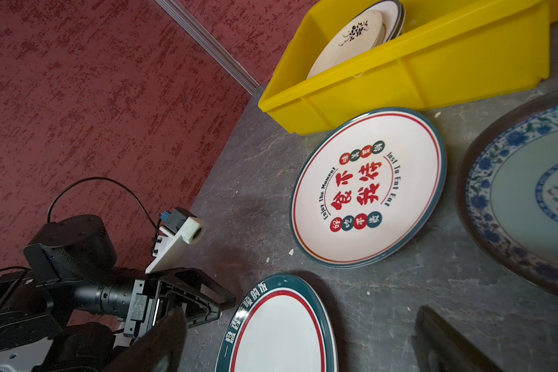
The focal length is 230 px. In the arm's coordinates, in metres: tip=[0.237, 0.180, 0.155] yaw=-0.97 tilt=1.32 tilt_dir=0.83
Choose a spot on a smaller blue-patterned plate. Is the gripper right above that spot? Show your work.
Smaller blue-patterned plate: pixel (544, 194)
Going straight down, the gripper lands at: (424, 369)
Gap right in the image: about 0.123 m
Gap up in the image: about 0.086 m
Image right, in the arm's axes = (cos(yaw), sin(yaw)) = (cos(-0.97), sin(-0.97)) = (0.565, -0.825)
Image up, in the arm's axes = (-sin(yaw), cos(yaw)) = (0.825, 0.565)
Move = gap right * image right + gap up * image up = 0.123 * (0.565, -0.825) + 0.086 * (0.825, 0.565) = (0.140, -0.053) m
Goal = tip + move = (0.237, 0.180) + (0.140, -0.053) = (0.377, 0.127) m
Length of the move = sqrt(0.140^2 + (-0.053)^2) = 0.150 m
Lined up (within 0.02 m)? 0.150 >= 0.02, so no
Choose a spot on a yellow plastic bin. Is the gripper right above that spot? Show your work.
Yellow plastic bin: pixel (472, 50)
Going straight down, the gripper lands at: (424, 369)
Gap right in the image: about 0.139 m
Gap up in the image: about 0.189 m
Image right, in the arm's axes = (cos(yaw), sin(yaw)) = (cos(-0.97), sin(-0.97)) = (0.565, -0.825)
Image up, in the arm's axes = (-sin(yaw), cos(yaw)) = (0.825, 0.565)
Move = gap right * image right + gap up * image up = 0.139 * (0.565, -0.825) + 0.189 * (0.825, 0.565) = (0.234, -0.008) m
Goal = tip + move = (0.237, 0.180) + (0.234, -0.008) = (0.471, 0.172) m
Length of the move = sqrt(0.234^2 + (-0.008)^2) = 0.234 m
Lined up (within 0.02 m)? 0.234 >= 0.02, so no
